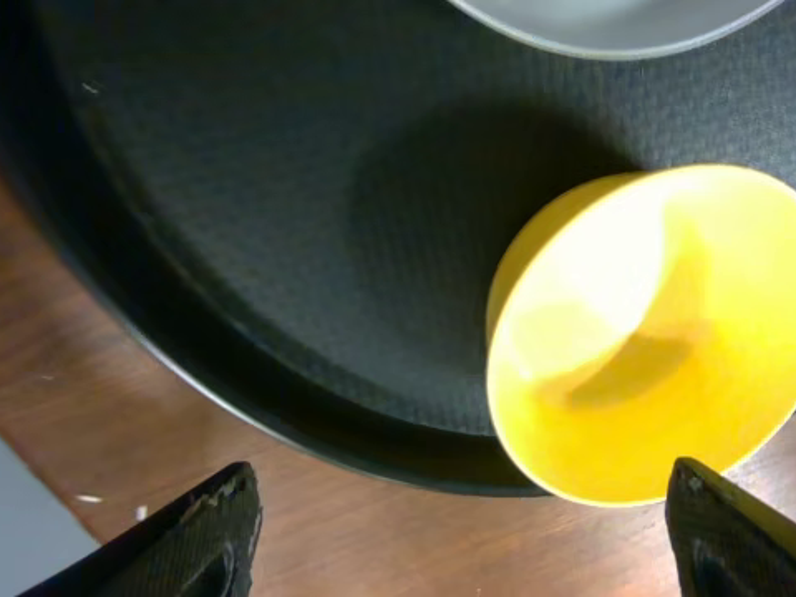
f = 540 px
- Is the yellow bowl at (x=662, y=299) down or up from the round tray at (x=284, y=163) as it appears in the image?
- Down
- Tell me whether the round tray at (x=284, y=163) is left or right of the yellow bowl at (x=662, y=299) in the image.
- Left
